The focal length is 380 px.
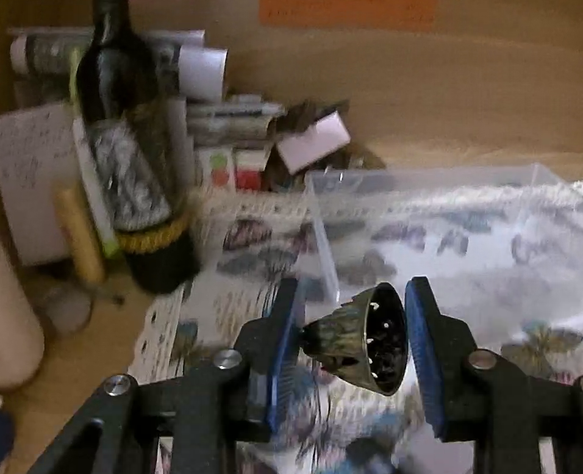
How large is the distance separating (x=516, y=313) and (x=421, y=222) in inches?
6.82

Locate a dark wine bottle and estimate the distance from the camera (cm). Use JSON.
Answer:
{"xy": [131, 129], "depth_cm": 24.2}

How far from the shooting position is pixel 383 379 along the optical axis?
0.106 m

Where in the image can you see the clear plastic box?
(442, 227)

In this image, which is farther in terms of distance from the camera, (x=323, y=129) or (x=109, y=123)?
(x=323, y=129)

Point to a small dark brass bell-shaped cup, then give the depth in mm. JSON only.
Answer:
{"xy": [363, 343], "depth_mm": 98}

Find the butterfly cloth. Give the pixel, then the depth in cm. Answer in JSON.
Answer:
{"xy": [570, 337], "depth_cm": 23.1}

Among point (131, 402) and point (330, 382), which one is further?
point (330, 382)

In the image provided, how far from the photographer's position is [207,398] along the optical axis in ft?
0.231

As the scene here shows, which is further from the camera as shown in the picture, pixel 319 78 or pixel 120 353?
pixel 319 78

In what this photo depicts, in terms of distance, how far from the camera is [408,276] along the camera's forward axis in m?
0.319

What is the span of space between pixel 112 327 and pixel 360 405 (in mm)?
211

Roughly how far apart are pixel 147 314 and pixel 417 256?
25.1 centimetres

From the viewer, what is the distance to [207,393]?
0.072m

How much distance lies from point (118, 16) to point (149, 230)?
0.165 m

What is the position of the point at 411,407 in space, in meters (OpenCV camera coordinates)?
(0.071, 0.110, 0.212)

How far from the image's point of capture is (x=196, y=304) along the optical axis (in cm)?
29.9

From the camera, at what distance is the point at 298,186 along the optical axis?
382mm

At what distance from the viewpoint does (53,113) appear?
0.274 m

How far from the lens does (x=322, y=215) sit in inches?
14.72

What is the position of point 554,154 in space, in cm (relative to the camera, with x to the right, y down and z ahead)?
(39.9, -12.0, 45.9)
